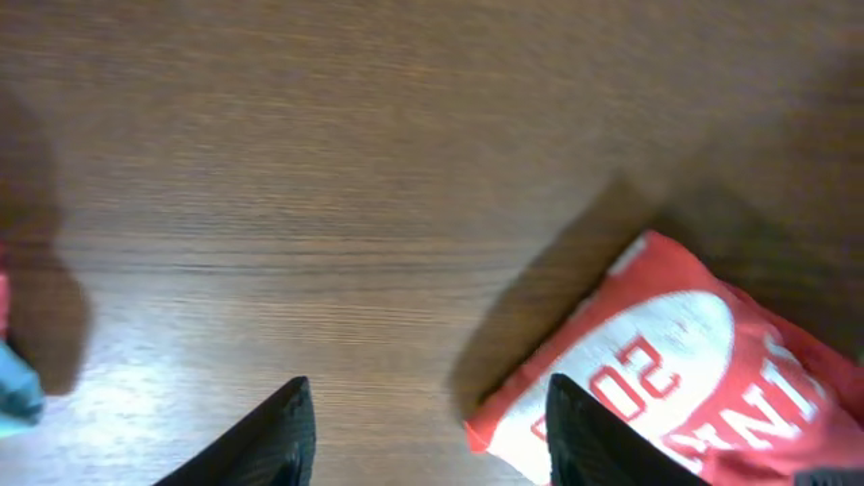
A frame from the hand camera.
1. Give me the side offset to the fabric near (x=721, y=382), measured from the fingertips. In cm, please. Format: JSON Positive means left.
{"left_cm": -13.3}
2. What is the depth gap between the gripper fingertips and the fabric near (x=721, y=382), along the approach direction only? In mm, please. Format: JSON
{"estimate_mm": 81}
